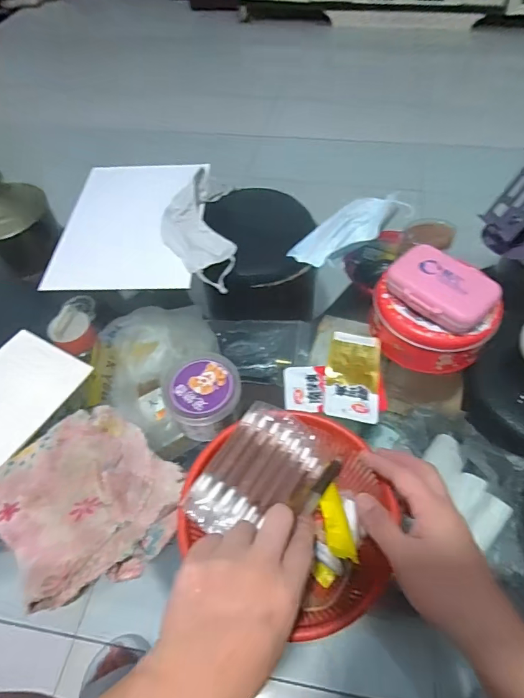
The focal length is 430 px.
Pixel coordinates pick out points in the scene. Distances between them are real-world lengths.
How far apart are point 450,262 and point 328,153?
131.8 cm

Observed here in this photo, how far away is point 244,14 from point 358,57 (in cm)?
63.1

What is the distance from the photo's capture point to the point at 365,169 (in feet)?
5.24

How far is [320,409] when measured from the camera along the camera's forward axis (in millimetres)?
465

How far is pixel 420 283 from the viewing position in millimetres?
449

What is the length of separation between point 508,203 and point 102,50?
155.6 centimetres

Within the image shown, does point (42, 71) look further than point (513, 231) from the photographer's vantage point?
Yes

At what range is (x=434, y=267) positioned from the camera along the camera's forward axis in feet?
1.50

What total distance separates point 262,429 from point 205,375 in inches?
4.30

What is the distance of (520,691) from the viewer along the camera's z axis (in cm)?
24.2

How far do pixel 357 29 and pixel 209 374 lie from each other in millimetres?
2536

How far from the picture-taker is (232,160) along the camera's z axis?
1.64m

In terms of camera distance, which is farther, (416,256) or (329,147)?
(329,147)

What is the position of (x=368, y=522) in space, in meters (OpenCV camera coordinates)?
(0.077, 0.126, 0.316)

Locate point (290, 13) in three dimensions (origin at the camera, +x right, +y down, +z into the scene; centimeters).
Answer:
(15.0, -173.7, 224.5)

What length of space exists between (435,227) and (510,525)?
0.36 metres

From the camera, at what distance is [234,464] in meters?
0.34

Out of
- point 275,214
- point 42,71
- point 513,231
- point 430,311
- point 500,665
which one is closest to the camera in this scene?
point 500,665

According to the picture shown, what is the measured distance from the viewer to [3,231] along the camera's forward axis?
0.80m

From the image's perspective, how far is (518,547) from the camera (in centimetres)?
49.0

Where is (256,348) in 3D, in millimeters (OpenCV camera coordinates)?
(-10, -2, 718)

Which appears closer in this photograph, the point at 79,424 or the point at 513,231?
the point at 79,424

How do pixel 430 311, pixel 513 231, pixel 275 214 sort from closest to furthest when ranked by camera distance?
pixel 430 311
pixel 513 231
pixel 275 214
